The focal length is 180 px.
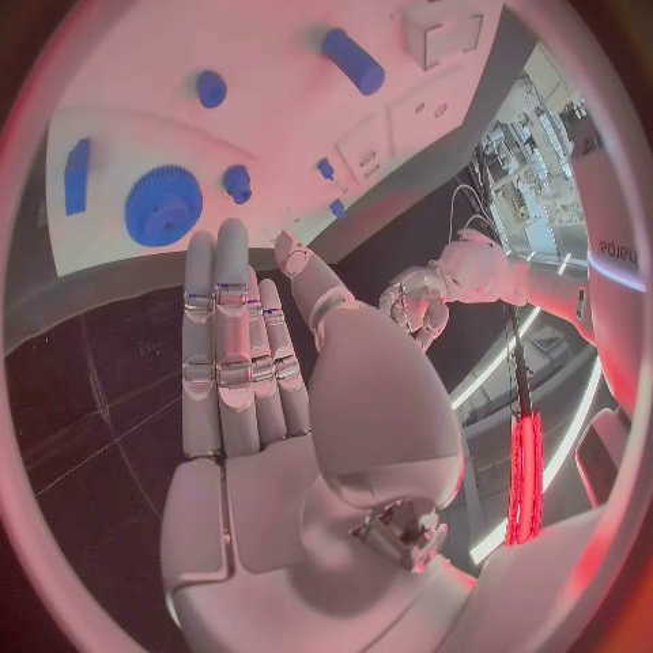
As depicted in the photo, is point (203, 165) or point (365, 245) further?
point (365, 245)

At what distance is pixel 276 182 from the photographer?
16.8 centimetres

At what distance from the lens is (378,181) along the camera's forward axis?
0.29 meters

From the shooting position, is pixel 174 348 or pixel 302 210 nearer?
pixel 302 210

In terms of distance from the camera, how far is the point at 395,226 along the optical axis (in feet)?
2.21

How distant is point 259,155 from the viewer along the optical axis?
0.12m

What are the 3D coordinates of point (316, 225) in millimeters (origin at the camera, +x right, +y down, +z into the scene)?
(-8, -151, 325)

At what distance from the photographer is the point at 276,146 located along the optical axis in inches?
4.86

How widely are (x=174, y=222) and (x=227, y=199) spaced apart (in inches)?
2.48

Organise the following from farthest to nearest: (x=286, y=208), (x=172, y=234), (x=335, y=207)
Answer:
(x=335, y=207) → (x=286, y=208) → (x=172, y=234)

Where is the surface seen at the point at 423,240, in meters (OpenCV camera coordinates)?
(0.423, -0.281, 0.652)

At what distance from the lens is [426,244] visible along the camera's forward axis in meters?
0.65

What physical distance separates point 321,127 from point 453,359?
1322 mm

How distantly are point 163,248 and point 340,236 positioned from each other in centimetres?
42.7

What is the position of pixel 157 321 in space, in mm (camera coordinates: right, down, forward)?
(-631, -12, 539)

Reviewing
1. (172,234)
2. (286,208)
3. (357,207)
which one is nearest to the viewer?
(172,234)

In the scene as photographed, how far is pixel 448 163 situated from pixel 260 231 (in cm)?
51.2

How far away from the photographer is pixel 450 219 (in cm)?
58.5

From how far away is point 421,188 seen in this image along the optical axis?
44.8cm

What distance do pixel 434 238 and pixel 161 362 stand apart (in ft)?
3.69

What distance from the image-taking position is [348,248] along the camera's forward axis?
0.68 meters

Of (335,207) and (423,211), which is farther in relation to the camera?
(423,211)

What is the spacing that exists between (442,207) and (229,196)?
30.78 inches
